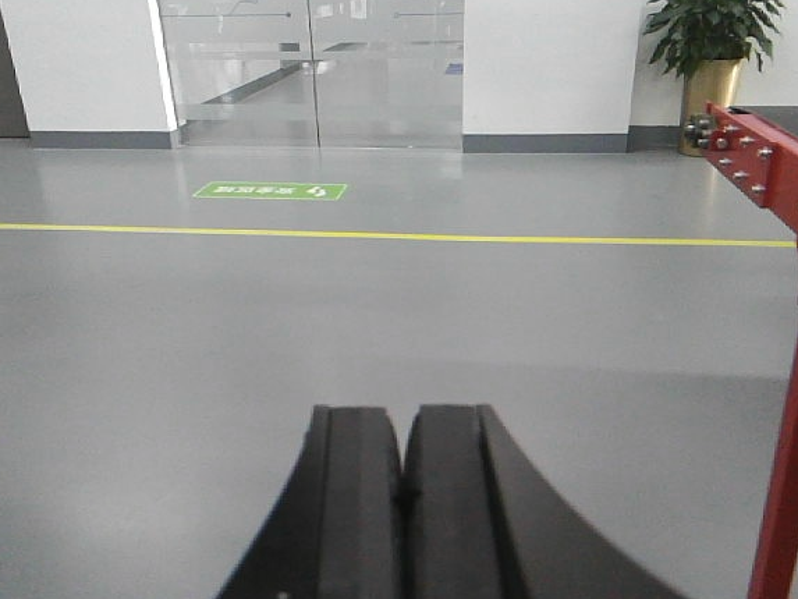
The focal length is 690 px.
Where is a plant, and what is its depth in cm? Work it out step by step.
Location: (715, 20)
Endpoints: (647, 23), (777, 29)
Span in pixels = √((777 − 647)² + (29 − 23)²) = 130 px
Real span ≈ 70.5 cm
Depth = focal length × real span ÷ span in pixels = 690 × 70.5 ÷ 130 = 374.2 cm
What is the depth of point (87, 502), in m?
1.428
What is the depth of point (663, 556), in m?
1.253
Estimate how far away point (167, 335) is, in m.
2.075
